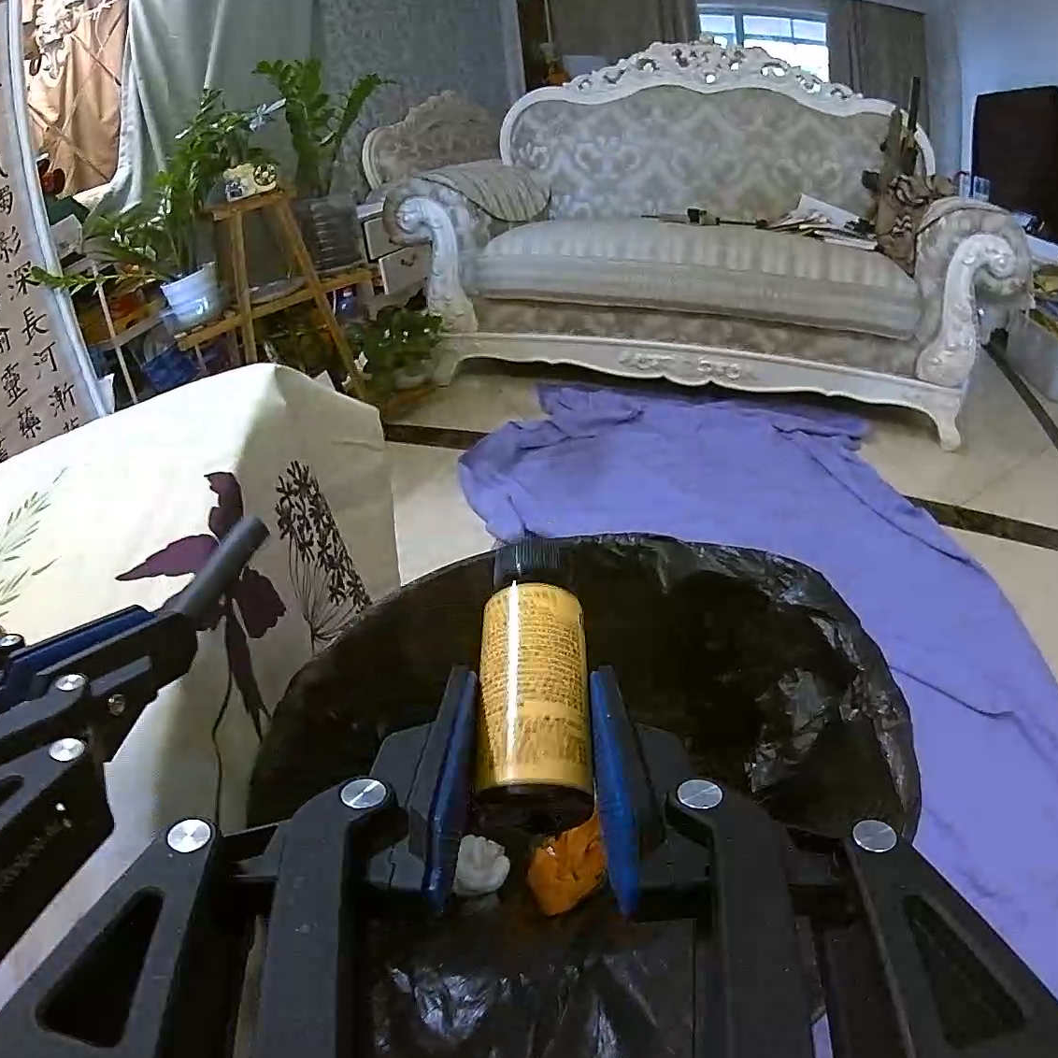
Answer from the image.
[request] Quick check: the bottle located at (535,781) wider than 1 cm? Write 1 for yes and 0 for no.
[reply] 1
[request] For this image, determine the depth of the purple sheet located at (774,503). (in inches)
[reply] 47.5 in
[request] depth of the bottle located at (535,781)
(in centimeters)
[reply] 9.8 cm
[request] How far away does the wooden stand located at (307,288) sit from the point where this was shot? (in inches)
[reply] 51.0 in
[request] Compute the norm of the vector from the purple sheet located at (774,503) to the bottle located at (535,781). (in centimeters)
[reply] 123.8 cm
